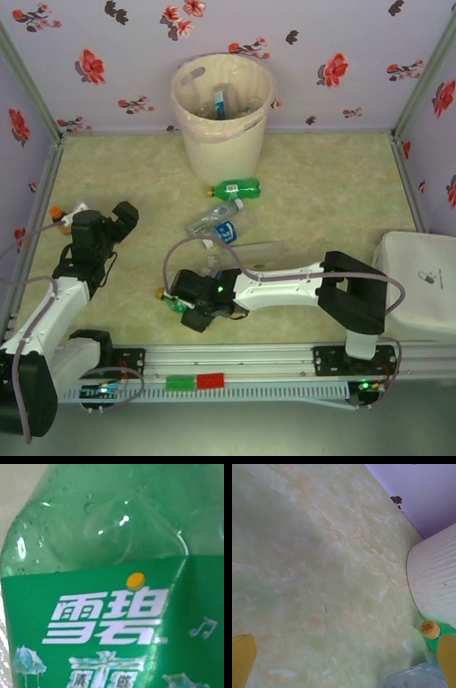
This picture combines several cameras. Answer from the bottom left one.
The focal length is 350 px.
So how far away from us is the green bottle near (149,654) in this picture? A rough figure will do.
6 cm.
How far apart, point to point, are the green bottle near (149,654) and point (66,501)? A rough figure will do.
4 cm.
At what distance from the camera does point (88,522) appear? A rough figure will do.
7 cm.
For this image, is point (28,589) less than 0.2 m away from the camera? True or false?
True.
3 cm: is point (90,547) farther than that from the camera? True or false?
True.
